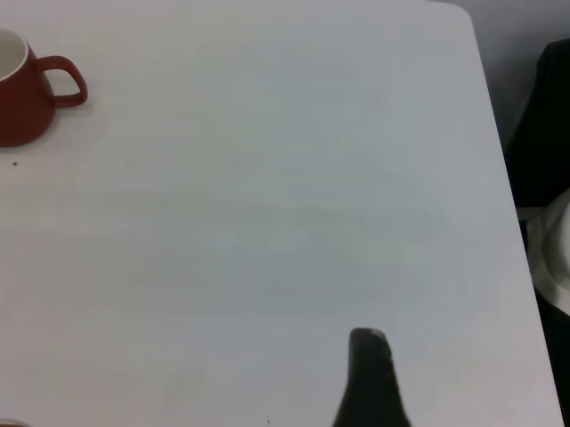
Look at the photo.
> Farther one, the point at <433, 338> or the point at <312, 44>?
the point at <312, 44>
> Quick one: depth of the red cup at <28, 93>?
508 millimeters
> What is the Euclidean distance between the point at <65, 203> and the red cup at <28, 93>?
106 millimeters
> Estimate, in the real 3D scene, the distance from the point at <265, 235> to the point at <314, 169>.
94 millimeters
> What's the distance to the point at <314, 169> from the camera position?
562 millimeters
